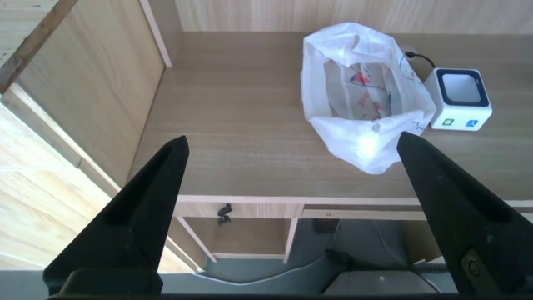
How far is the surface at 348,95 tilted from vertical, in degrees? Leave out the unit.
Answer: 89
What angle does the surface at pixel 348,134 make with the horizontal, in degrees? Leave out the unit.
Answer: 63
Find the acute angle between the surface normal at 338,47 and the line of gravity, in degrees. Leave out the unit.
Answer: 80
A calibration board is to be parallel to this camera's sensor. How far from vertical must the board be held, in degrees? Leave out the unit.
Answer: 56
